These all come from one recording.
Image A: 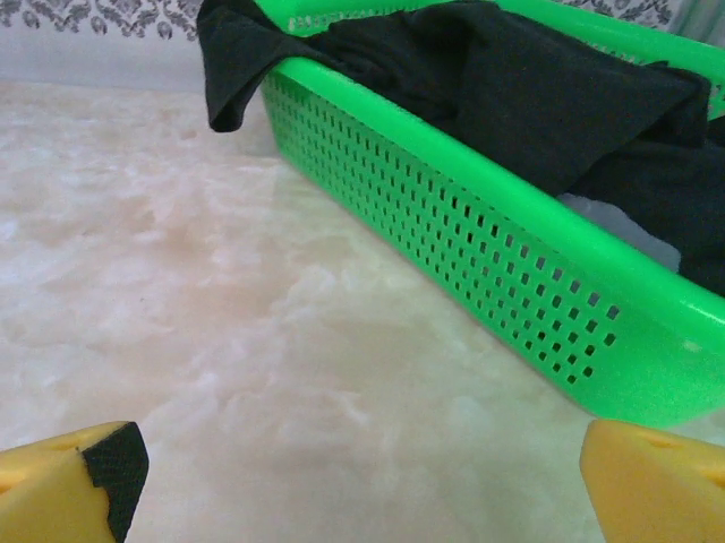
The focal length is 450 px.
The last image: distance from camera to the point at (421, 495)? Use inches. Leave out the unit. 6.4
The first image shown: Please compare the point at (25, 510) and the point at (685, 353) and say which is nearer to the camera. point at (25, 510)
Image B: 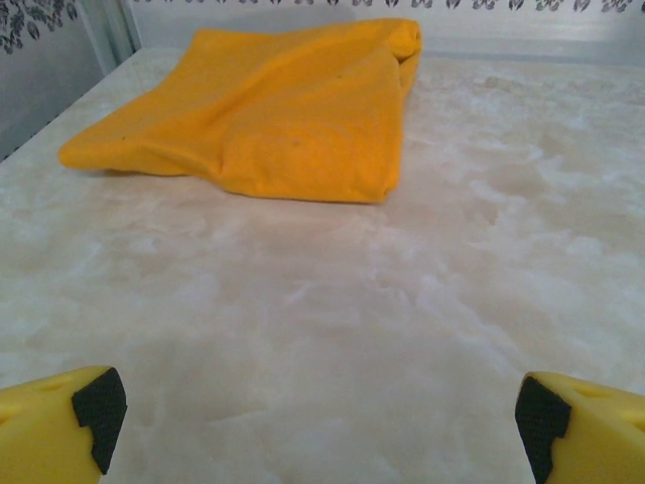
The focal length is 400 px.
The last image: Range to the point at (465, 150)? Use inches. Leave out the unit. 10.8
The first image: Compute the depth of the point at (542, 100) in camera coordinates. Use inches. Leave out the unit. 7.3
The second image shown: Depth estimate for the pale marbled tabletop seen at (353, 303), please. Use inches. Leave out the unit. 7.3
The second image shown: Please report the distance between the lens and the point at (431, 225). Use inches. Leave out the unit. 8.8
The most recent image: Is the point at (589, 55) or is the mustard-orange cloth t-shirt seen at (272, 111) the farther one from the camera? point at (589, 55)
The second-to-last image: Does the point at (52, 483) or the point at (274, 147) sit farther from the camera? point at (274, 147)
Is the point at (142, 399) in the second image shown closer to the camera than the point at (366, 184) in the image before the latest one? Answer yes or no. yes
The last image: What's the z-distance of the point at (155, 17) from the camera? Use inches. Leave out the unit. 17.2
